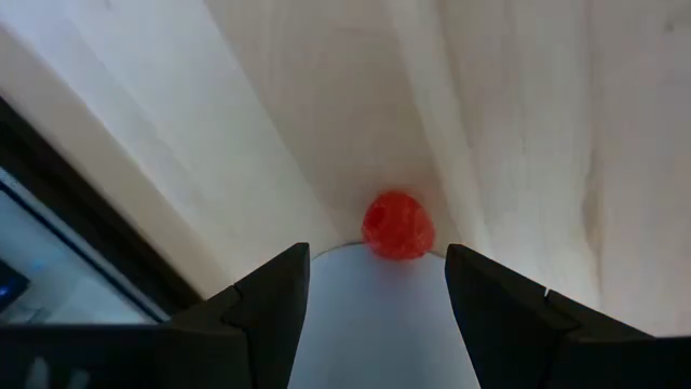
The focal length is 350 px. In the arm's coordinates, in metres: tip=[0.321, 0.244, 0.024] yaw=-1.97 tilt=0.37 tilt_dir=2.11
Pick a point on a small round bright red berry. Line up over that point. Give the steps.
Small round bright red berry: pixel (398, 226)
Spot straight below the gripper: (387, 227)
Error right in the picture ≈ 0.004 m
Error up in the picture ≈ 0.001 m
Picture right, in the arm's axes = (cos(yaw), sin(yaw)) = (cos(-1.97), sin(-1.97)) = (-0.389, -0.921)
Picture up, in the arm's axes = (-sin(yaw), cos(yaw)) = (0.921, -0.389)
Move = error right * picture right + error up * picture up = 0.004 * (-0.389, -0.921) + 0.001 * (0.921, -0.389) = (-0.001, -0.004) m
Target = tip + move = (0.321, 0.244) + (-0.001, -0.004) = (0.320, 0.240) m
Length of the move = sqrt((-0.001)^2 + (-0.004)^2) = 0.004 m
Lined up before moving (within 0.02 m)? 0.004 < 0.02, so yes
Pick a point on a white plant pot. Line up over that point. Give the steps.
White plant pot: pixel (371, 313)
Spot straight below the gripper: (387, 227)
Error right in the picture ≈ -0.002 m
Error up in the picture ≈ -0.025 m
Picture right, in the arm's axes = (cos(yaw), sin(yaw)) = (cos(-1.97), sin(-1.97)) = (-0.389, -0.921)
Picture up, in the arm's axes = (-sin(yaw), cos(yaw)) = (0.921, -0.389)
Move = error right * picture right + error up * picture up = -0.002 * (-0.389, -0.921) + (-0.025) * (0.921, -0.389) = (-0.022, 0.012) m
Target = tip + move = (0.321, 0.244) + (-0.022, 0.012) = (0.299, 0.256) m
Length of the move = sqrt((-0.022)^2 + 0.012^2) = 0.025 m
Lined up before moving (within 0.02 m)? 0.025 >= 0.02, so no
